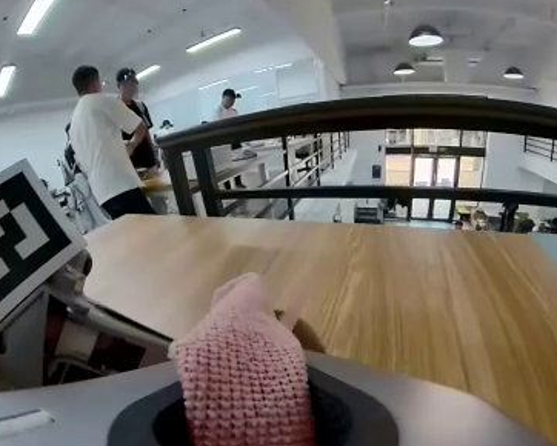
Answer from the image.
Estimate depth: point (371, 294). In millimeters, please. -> 286 millimeters.
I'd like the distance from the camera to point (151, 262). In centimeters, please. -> 43.6 centimeters.
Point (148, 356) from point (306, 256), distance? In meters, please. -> 0.302 meters.
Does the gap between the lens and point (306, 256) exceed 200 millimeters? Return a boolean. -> True
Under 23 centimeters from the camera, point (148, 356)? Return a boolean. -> True
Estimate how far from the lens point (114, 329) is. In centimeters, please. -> 11.0 centimeters.
